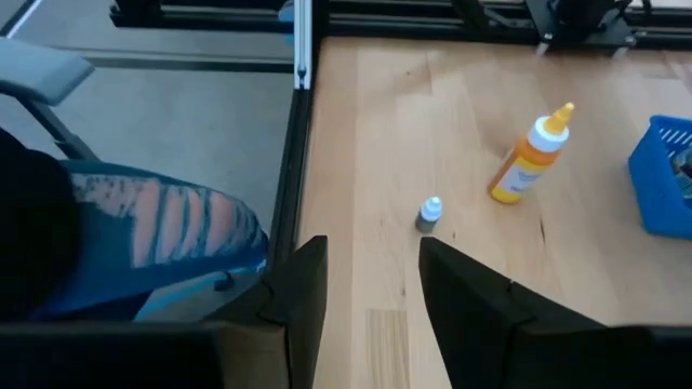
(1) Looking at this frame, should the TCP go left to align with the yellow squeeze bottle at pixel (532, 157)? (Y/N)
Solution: N
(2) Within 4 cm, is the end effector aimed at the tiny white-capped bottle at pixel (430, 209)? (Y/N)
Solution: N
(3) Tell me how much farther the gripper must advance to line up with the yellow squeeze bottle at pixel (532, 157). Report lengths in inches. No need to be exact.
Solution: 8 in from the fingertips.
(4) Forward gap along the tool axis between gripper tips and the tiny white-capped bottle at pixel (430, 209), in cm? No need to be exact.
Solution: That'd be 19 cm.
